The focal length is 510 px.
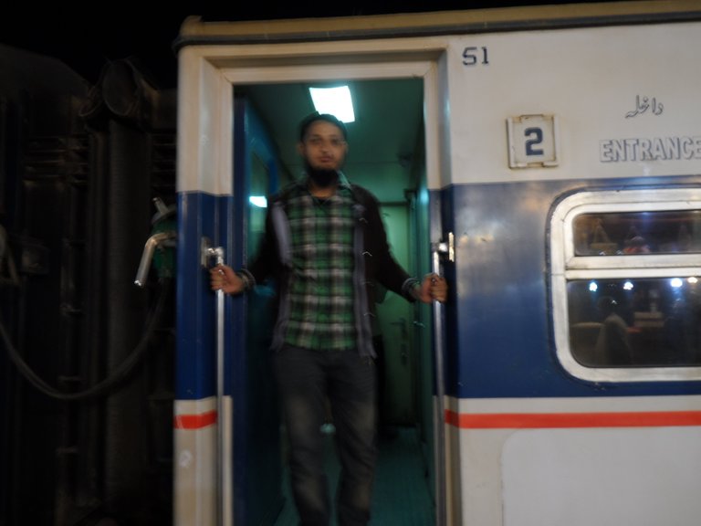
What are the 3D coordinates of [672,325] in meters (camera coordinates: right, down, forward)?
(1.28, 0.25, 2.02)

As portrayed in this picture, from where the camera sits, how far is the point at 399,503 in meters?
3.13

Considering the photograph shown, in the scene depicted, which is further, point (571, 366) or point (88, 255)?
point (88, 255)

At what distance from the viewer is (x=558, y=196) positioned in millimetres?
2049

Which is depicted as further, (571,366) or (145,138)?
(145,138)

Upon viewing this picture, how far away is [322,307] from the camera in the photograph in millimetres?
2232

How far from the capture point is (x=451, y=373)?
6.89ft

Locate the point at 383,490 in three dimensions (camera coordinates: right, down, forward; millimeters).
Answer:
(219, 1495, 3326)

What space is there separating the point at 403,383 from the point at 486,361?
11.0 ft

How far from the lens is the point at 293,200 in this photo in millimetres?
2342

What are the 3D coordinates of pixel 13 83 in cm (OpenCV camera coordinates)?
(-195, -104, 293)

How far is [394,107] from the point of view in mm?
3148

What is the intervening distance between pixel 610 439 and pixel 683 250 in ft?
2.63

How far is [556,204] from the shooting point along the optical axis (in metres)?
2.05

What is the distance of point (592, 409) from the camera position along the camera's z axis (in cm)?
197

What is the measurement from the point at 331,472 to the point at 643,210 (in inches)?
106

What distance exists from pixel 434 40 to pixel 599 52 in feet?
2.22

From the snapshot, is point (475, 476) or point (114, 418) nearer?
point (475, 476)

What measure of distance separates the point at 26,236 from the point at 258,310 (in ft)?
4.66

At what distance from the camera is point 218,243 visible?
2307 mm

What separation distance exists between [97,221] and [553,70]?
2560 millimetres

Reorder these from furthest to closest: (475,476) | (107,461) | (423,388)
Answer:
(423,388)
(107,461)
(475,476)

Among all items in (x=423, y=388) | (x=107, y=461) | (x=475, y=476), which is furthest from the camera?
(x=423, y=388)
